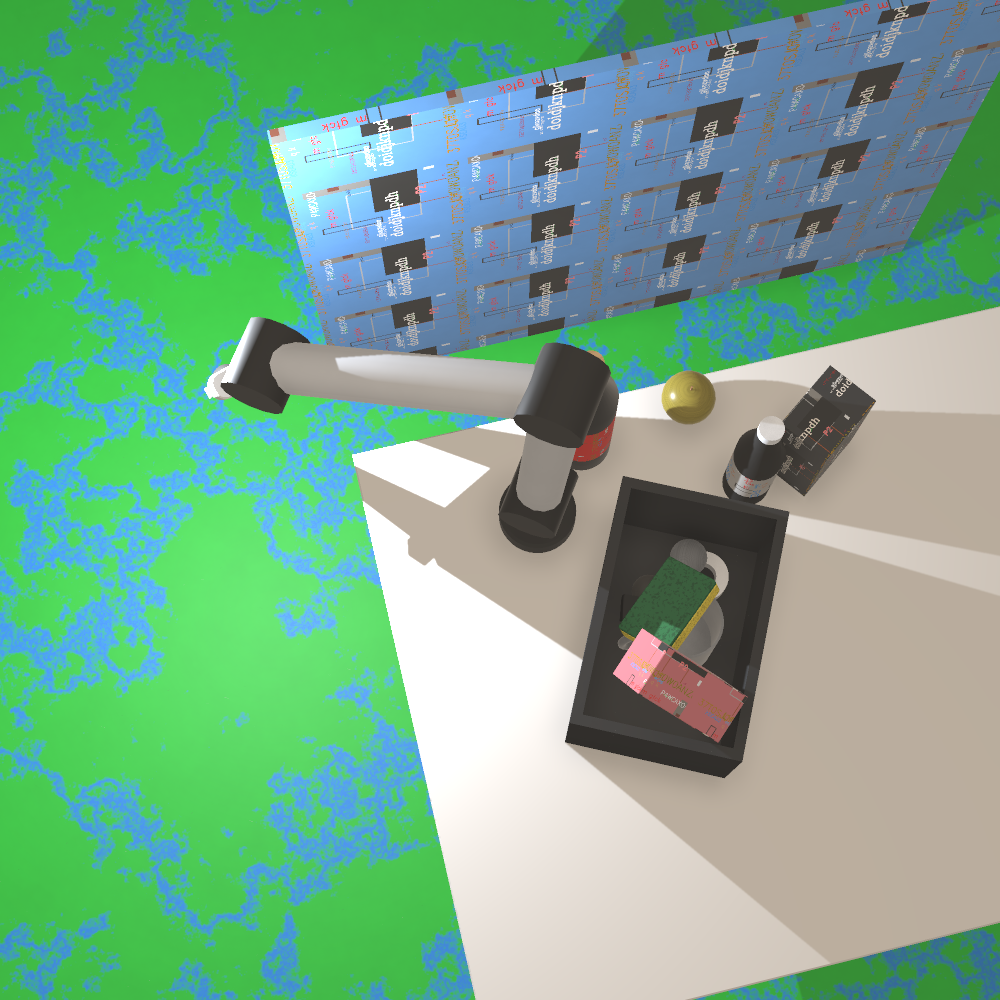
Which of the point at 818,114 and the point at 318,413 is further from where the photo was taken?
the point at 318,413

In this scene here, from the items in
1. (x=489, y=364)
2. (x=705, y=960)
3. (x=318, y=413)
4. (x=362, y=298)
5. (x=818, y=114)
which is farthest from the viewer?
(x=318, y=413)

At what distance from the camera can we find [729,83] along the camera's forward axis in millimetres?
2286

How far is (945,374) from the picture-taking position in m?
2.286

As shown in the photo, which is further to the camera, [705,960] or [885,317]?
[885,317]

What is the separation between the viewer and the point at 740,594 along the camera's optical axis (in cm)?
220.7

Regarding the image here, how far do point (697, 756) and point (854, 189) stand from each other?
110.0 cm

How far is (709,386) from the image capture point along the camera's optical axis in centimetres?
222.6

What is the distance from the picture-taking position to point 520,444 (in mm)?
2263

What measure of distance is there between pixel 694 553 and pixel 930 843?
1.482ft

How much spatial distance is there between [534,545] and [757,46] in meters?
0.687

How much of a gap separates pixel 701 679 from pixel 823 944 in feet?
1.290

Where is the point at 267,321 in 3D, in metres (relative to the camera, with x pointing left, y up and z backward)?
(0.251, 0.192, -1.893)

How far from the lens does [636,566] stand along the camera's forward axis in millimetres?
2217

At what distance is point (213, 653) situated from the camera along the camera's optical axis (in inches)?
113.00

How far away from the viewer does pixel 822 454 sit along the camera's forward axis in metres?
2.085

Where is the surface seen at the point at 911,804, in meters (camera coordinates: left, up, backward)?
(-0.502, -0.371, -2.140)
